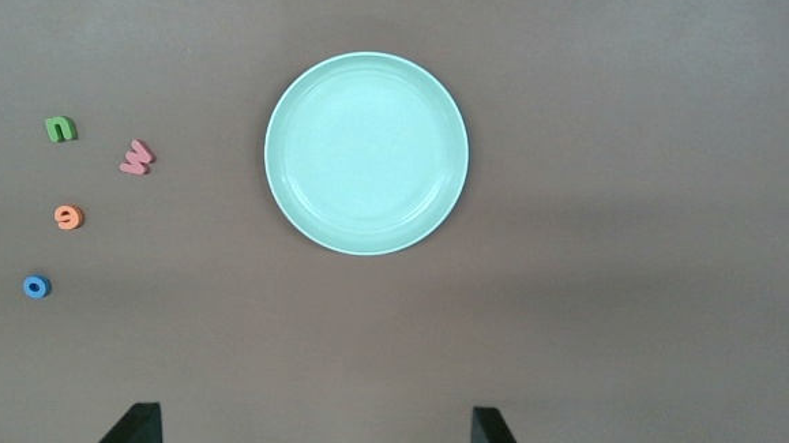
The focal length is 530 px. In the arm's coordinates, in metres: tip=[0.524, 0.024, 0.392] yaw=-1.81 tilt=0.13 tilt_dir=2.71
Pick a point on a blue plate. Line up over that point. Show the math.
Blue plate: pixel (367, 142)
Spot straight below the gripper: (350, 194)
Offset right in the picture ~ 0.018 m
Offset up in the picture ~ 0.053 m
Picture right, in the arm's axes = (cos(yaw), sin(yaw)) = (cos(-1.81), sin(-1.81)) = (-0.237, -0.972)
Picture up, in the arm's axes = (-sin(yaw), cos(yaw)) = (0.972, -0.237)
Move = offset right * picture right + offset up * picture up = 0.018 * (-0.237, -0.972) + 0.053 * (0.972, -0.237) = (0.047, -0.030) m
Goal = tip + move = (0.524, 0.024) + (0.047, -0.030) = (0.571, -0.006) m
Distance to move = sqrt(0.047**2 + (-0.030)**2) = 0.056 m
Lined up before the move (within 0.02 m)? 0.056 >= 0.02, so no
